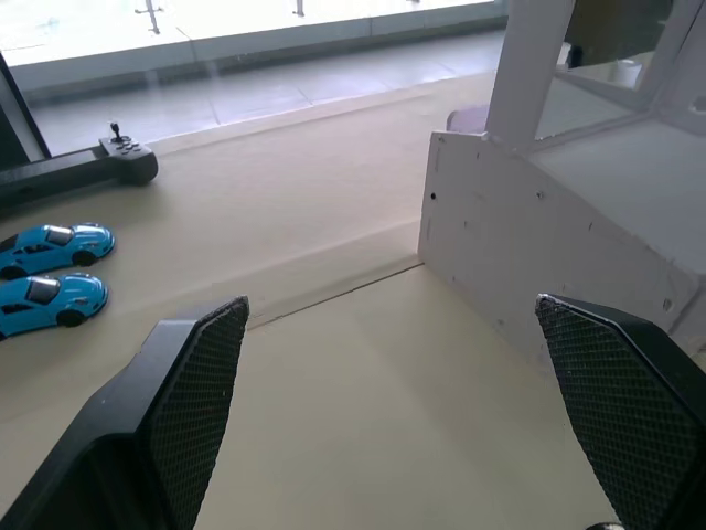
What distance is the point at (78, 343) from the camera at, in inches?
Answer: 12.7 in.
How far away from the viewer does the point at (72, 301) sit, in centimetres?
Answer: Its depth is about 32.7 cm.
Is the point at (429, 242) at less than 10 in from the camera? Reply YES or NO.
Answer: NO.
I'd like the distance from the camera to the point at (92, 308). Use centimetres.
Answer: Roughly 33.5 cm.
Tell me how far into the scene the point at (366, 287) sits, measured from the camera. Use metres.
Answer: I'd estimate 0.366 m.
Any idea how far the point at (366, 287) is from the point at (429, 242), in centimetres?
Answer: They're about 6.5 cm apart.
